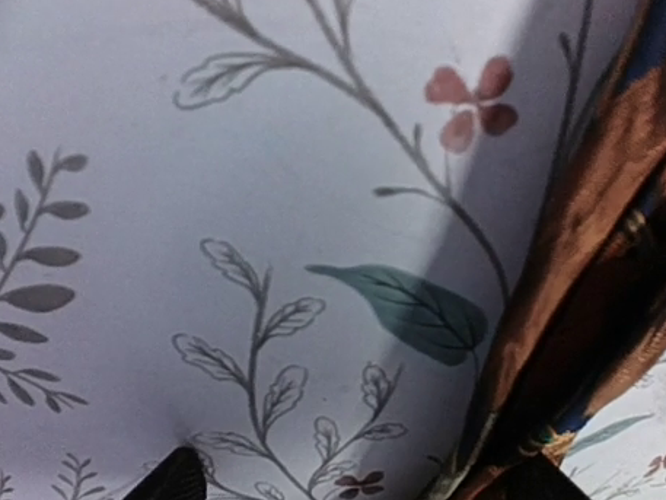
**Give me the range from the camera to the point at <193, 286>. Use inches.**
The distance from the camera to the point at <193, 286> is 3.0 inches.

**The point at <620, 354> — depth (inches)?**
The distance between the camera and the point at <620, 354> comes out to 2.7 inches.

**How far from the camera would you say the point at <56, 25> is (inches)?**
Along the camera's viewing axis, the point at <56, 25> is 2.1 inches out.

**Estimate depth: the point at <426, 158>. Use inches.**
The z-distance from the camera to the point at <426, 158> is 2.7 inches.

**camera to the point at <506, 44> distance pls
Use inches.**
The estimated depth of the point at <506, 44> from the camera is 2.4 inches.

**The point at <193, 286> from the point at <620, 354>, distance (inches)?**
The distance separating the point at <193, 286> and the point at <620, 354> is roughly 2.7 inches.

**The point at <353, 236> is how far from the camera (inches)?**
The distance from the camera to the point at <353, 236> is 2.9 inches.

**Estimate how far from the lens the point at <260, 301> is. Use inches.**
The point at <260, 301> lies at roughly 3.0 inches from the camera.

